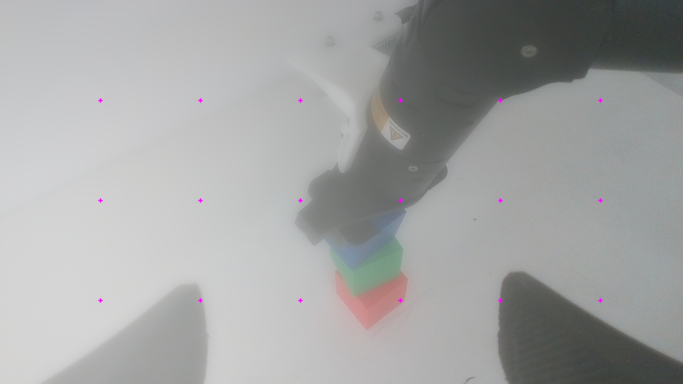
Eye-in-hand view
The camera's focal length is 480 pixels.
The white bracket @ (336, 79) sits 28.2 cm from the camera.
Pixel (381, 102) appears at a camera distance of 25.1 cm.
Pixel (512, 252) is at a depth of 52.7 cm.
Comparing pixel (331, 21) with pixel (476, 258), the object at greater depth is pixel (331, 21).
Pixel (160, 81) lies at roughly 58.4 cm from the camera.
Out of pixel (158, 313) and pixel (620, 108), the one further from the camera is pixel (620, 108).
